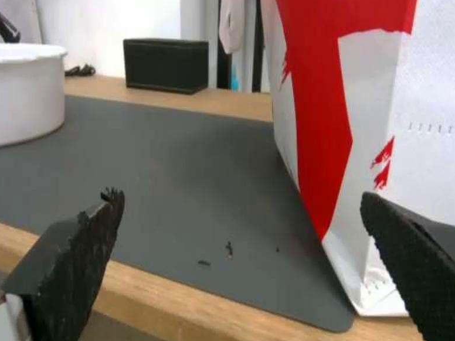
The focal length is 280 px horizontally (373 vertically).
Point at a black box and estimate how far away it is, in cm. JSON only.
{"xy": [161, 64], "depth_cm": 73.5}
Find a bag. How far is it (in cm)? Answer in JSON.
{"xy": [384, 76], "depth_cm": 15.5}
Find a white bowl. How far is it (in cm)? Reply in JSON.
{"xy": [1, 95], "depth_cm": 37.3}
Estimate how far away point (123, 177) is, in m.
0.369
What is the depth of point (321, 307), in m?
0.208
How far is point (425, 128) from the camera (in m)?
0.160
